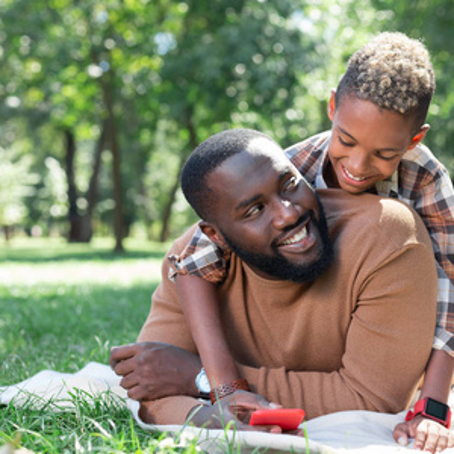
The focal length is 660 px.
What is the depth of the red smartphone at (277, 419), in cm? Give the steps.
Edge pixels: (250, 418), (304, 419)
True span across the line of sight ~ 19.2 cm
Apparent span = sqrt((304 - 250)**2 + (419 - 418)**2) = 54 px
Depth = focal length * true span / apparent span = 660 * 19.2 / 54 = 234.7 cm
